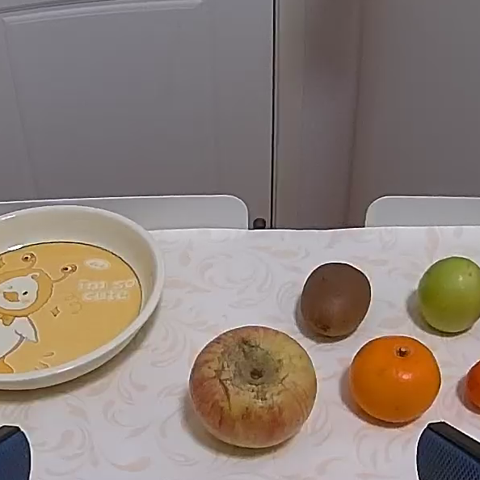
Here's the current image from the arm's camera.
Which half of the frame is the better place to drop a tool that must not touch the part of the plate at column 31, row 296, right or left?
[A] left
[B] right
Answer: [B] right
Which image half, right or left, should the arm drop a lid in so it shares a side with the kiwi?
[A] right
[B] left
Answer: [A] right
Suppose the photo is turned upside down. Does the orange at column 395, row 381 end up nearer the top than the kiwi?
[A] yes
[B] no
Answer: [A] yes
